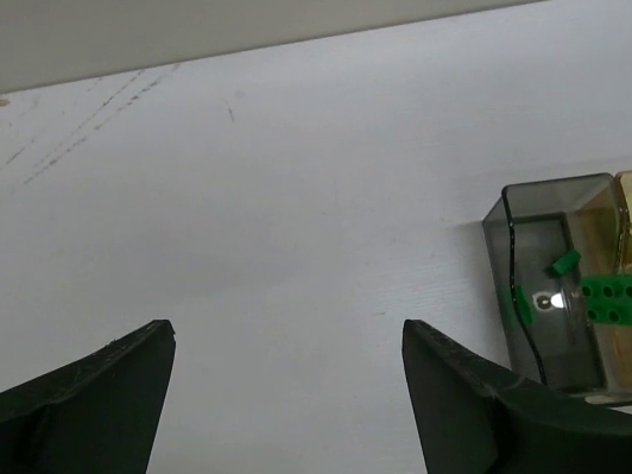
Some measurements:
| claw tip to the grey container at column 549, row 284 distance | 307 millimeters. |
